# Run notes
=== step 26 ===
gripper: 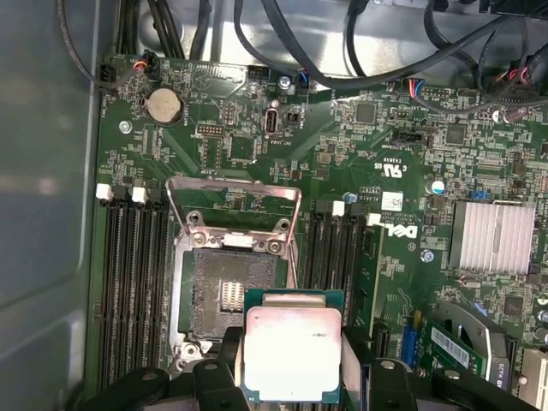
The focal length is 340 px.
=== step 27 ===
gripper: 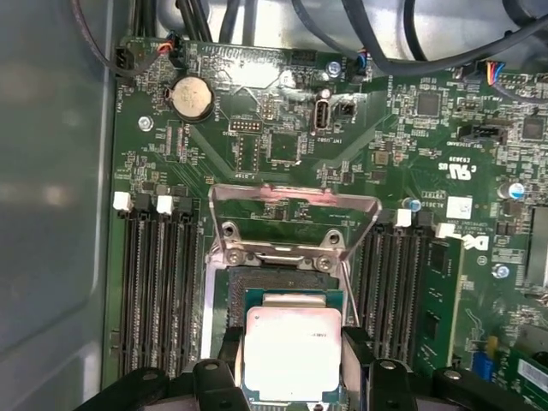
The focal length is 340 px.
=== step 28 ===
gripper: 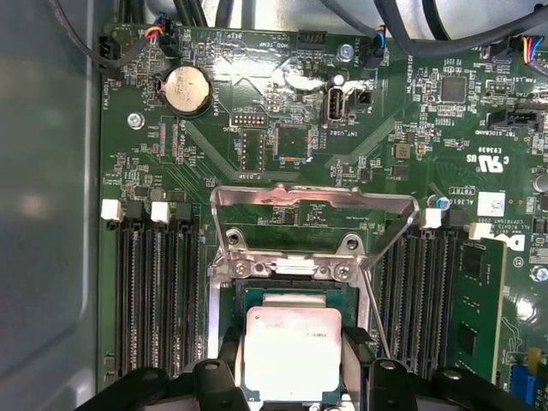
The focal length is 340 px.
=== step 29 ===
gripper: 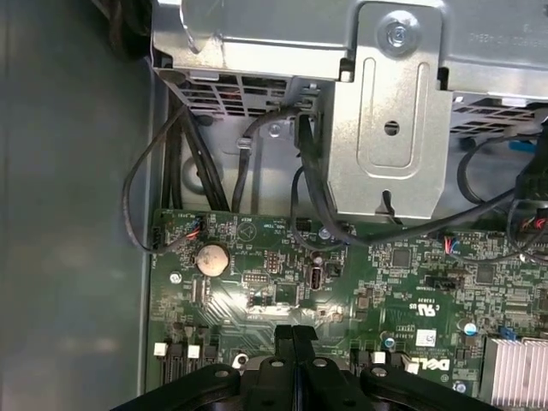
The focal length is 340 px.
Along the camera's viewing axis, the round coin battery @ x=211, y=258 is twenty-one centimetres out.
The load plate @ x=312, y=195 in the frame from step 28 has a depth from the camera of sixteen centimetres.
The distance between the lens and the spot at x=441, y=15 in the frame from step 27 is nineteen centimetres.
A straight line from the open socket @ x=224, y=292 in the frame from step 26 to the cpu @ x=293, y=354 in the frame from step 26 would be seven centimetres long.
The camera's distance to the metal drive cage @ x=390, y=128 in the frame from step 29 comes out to fourteen centimetres.
